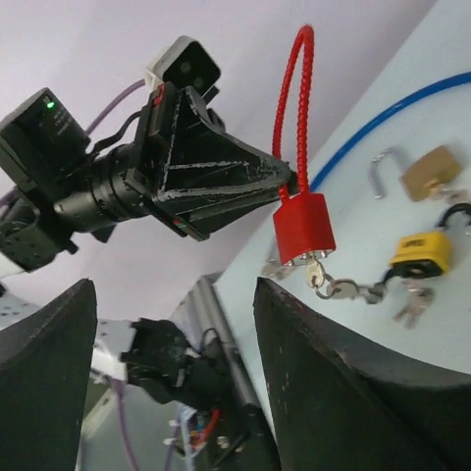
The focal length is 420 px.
- Which way in the image should the brass padlock at (435,171) be dragged so it ends up nearer the red padlock at (304,235), right or left?
- left
- If you extend the line from the brass padlock at (435,171) through the red padlock at (304,235) beyond the red padlock at (304,235), does it keep heading left or right horizontally?
- left
- Would the lens need a shorter focus distance for the red padlock at (304,235) than for the brass padlock at (435,171)?
- yes
